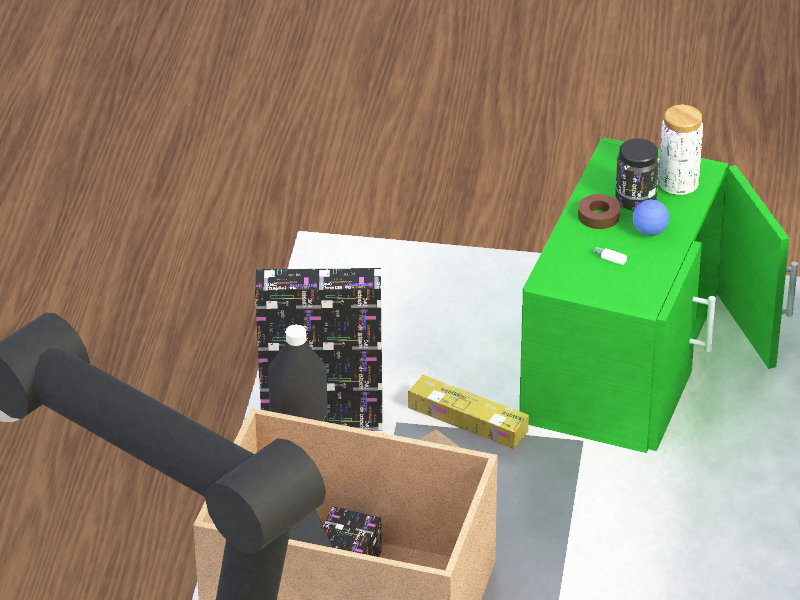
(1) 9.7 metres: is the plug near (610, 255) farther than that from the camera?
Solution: No
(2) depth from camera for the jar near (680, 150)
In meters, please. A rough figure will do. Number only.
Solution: 4.6
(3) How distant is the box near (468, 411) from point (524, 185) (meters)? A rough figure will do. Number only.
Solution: 1.7
